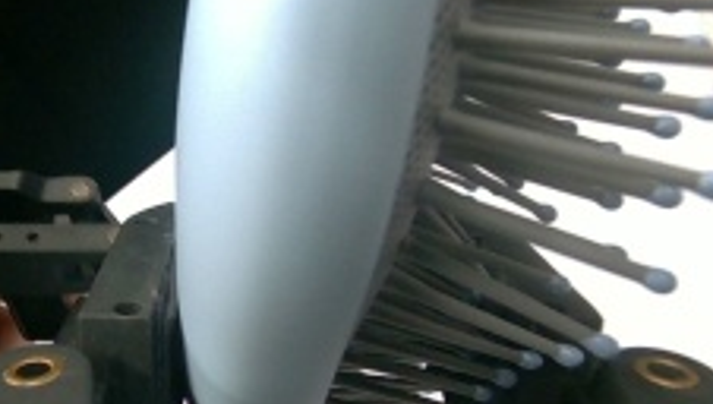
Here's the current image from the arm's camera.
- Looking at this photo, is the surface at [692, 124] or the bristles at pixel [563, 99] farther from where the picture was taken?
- The surface at [692, 124].
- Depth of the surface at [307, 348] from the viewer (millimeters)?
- Roughly 64 millimetres.
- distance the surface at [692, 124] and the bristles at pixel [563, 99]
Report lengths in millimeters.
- Roughly 241 millimetres.
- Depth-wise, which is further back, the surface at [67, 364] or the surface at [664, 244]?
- The surface at [664, 244].
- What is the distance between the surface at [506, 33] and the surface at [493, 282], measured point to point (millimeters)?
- Roughly 26 millimetres.
